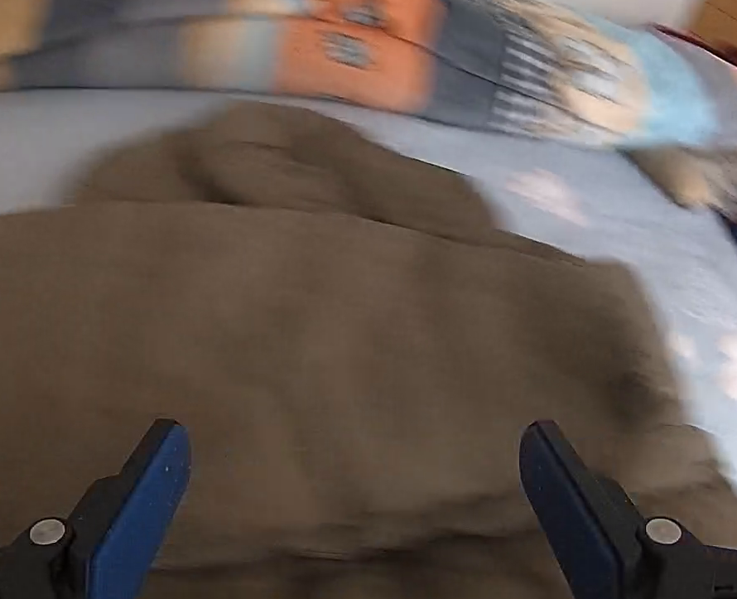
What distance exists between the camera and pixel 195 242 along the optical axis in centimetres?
22.7

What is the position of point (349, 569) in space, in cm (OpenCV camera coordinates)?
(-0.8, 11.0, 18.8)

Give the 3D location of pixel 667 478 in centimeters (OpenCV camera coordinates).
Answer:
(17.5, 10.5, 24.8)

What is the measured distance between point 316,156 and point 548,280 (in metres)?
0.178

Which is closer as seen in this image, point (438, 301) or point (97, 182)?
point (438, 301)

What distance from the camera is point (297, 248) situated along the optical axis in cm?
23.7

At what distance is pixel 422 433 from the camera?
194 millimetres

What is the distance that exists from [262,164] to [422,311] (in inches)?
5.72

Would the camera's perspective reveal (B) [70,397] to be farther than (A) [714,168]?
No

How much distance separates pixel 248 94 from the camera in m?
0.531

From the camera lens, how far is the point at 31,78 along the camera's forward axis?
1.442 feet

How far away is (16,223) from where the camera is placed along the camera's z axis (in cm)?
20.8

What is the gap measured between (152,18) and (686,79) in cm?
70.1

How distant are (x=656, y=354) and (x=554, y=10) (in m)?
0.650

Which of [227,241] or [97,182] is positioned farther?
[97,182]

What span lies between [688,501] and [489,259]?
7.65 inches

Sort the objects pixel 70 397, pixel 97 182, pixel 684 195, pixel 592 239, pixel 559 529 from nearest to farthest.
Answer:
pixel 559 529
pixel 70 397
pixel 97 182
pixel 592 239
pixel 684 195

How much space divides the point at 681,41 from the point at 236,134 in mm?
769

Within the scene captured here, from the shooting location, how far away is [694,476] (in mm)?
259

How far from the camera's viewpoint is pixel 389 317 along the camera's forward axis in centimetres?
22.1

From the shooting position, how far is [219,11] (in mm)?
472

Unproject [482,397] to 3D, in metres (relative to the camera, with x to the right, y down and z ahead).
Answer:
(0.049, 0.042, 0.213)

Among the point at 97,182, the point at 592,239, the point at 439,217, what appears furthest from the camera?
the point at 592,239
